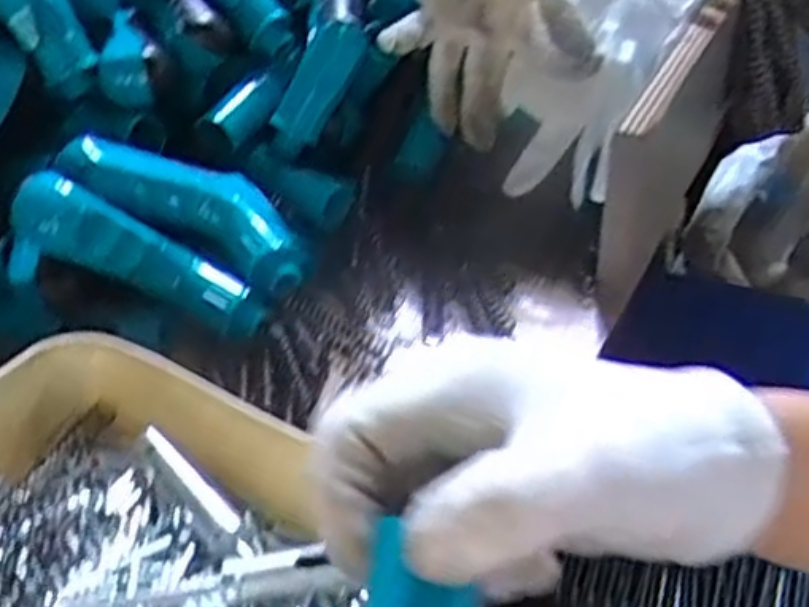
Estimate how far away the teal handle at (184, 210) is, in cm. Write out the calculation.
Opposite edges: (71, 141), (303, 276)
Actual span ≈ 15.2 cm
Span in the image = sqrt((303 - 71)^2 + (276 - 141)^2) = 268 px
Focal length ≈ 980 px
Distance = focal length * actual span / span in the image = 980 * 15.2 / 268 = 55.6 cm
